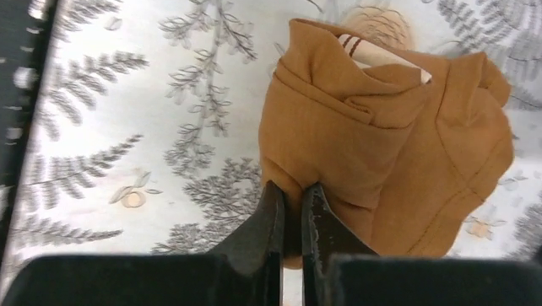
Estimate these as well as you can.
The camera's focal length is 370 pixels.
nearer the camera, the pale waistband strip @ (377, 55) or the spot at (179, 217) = pale waistband strip @ (377, 55)
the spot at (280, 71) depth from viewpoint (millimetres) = 118
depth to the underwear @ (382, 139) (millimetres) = 118
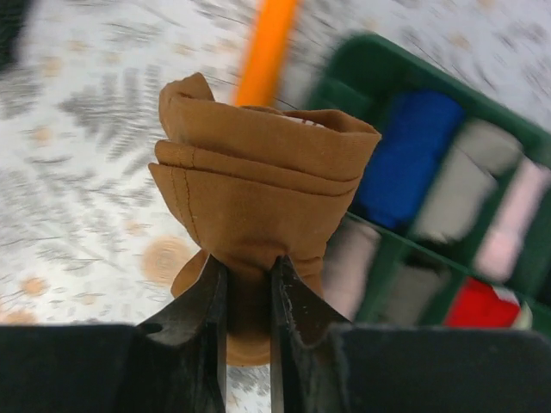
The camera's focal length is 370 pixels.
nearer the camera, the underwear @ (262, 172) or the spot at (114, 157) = underwear @ (262, 172)
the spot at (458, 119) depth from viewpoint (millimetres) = 296
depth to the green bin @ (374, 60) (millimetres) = 284
